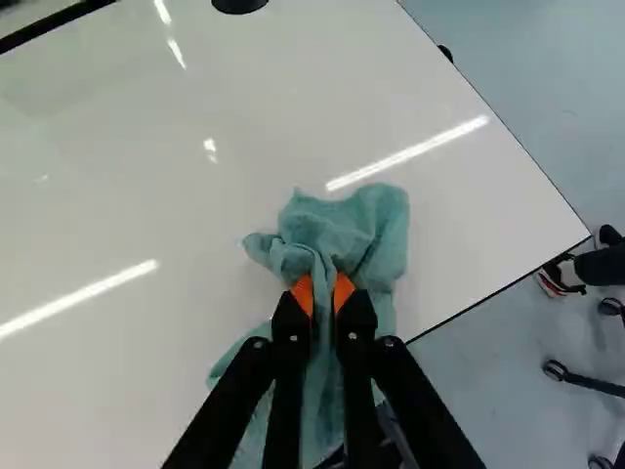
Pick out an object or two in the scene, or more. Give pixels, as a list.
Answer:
- towel (342,230)

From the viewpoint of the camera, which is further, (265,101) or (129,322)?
(265,101)

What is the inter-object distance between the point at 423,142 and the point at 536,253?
0.16 meters

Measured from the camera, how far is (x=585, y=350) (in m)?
0.90

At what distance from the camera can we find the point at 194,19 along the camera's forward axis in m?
0.32

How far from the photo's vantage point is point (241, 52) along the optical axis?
0.985 feet

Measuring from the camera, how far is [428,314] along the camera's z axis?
0.21m

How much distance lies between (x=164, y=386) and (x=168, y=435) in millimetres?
38

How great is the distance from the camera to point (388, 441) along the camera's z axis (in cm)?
58.4

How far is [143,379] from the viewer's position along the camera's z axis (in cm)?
20.0

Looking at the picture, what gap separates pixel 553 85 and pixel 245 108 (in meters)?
1.85

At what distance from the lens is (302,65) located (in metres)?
0.29

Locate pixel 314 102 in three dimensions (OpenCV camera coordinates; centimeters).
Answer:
(-0.8, -16.8, 27.8)

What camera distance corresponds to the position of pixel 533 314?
3.087 ft

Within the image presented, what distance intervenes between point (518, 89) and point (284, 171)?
5.520ft

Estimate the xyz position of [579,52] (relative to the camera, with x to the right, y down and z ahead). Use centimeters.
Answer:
(157.8, -116.7, 133.1)

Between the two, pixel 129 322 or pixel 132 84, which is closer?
pixel 129 322

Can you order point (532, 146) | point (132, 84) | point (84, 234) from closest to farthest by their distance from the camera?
point (84, 234) < point (132, 84) < point (532, 146)
